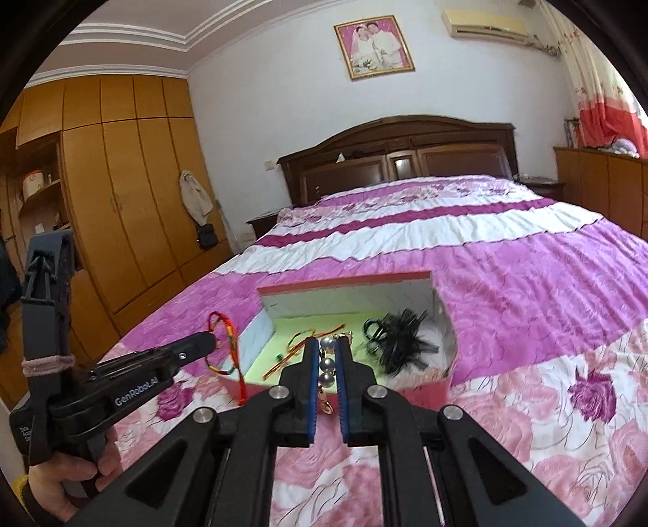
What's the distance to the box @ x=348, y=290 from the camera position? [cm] Maybe 35.2 centimetres.
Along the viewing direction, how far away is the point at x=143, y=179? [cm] Looks like 153.5 centimetres.
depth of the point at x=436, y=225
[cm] Somewhere near 72.3 centimetres.
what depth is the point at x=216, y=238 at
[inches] I'd estimate 90.5 inches.
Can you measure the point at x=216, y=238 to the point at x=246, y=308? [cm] Around 208.6 centimetres, point to point.
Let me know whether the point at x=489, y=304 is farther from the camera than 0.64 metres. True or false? False.
